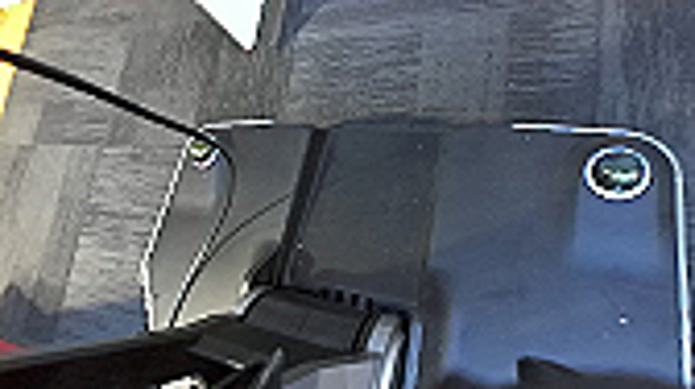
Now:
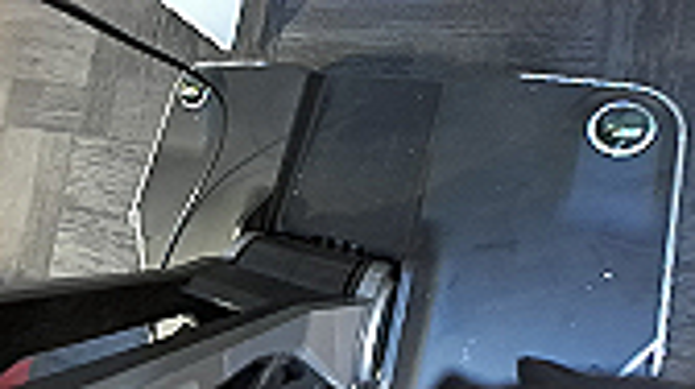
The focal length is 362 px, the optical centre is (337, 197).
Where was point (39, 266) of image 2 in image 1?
[59, 275]
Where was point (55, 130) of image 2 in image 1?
[82, 143]
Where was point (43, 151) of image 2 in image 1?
[70, 164]
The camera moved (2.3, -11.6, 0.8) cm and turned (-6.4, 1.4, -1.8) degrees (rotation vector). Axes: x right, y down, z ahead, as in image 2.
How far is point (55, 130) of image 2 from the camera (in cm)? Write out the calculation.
Match in image 1: (82, 143)
Lens distortion: small
With the camera's turn undone = (82, 143) rotated by (6.4, -1.4, 1.8) degrees = (64, 91)
Parallax in y = 91 - 130 = -39 px
Pixels from centre = 91 - 197 = -106 px
Depth = (focal length × move down - pixels from centre × move ahead) / parallax = (362 × (-11.6) - (-106) × 0.8) / (-39) = (-4199.2 - (-84.8)) / (-39) = -4114.4 / (-39) = 105.5 cm
